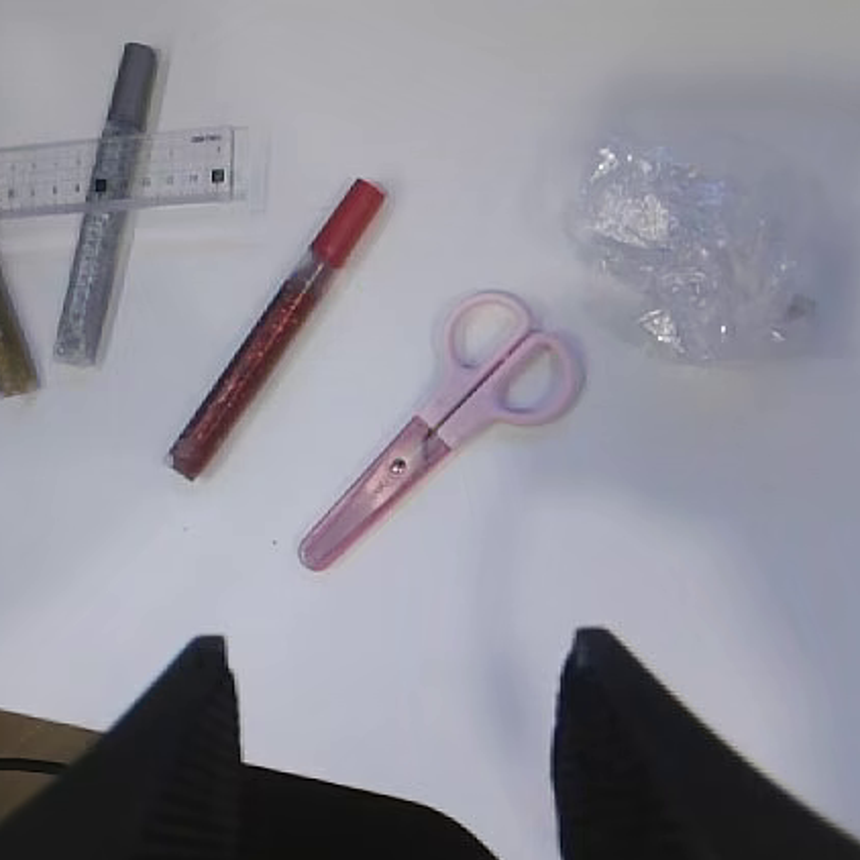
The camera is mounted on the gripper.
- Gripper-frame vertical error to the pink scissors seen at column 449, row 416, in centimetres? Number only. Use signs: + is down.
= 6.4
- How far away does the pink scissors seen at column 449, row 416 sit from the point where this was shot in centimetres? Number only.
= 35.8
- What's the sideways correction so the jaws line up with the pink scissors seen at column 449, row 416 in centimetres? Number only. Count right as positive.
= 2.6
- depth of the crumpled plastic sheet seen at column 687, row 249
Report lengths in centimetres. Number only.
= 31.3
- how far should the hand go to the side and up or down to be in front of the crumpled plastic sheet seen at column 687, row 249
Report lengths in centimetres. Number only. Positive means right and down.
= (9.7, -0.1)
